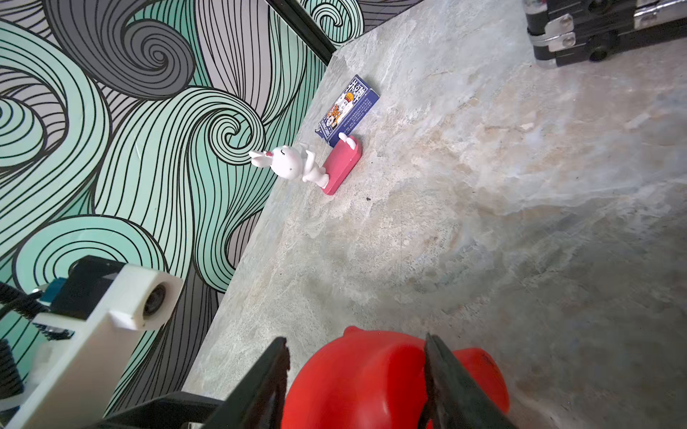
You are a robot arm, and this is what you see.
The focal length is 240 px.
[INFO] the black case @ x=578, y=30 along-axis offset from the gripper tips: 12 centimetres
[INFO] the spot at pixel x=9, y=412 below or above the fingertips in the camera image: below
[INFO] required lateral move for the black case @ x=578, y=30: right
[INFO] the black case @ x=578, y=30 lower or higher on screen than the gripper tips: higher
